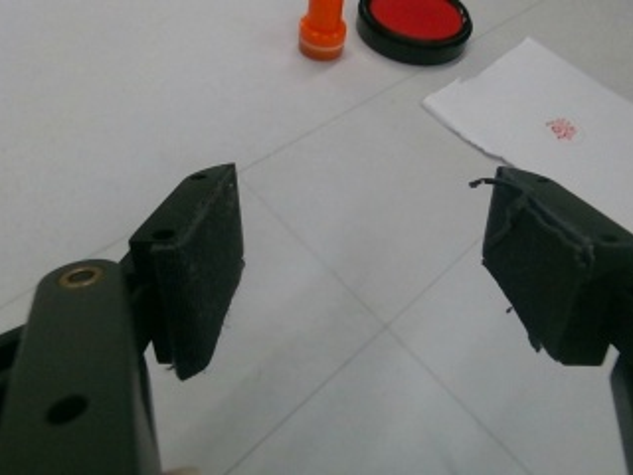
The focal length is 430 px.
Prompt: Point (428, 24) and point (105, 111): which is further from the camera?
[A] point (428, 24) [B] point (105, 111)
Response: [A]

Prompt: How much farther than point (436, 408) is point (382, 30) from the camera?
[A] 10 centimeters [B] 5 centimeters
Response: [A]

Prompt: Determine whether point (558, 60) is positioned at a distance of less than 37 centimeters from the camera.
[A] No [B] Yes
Response: [B]

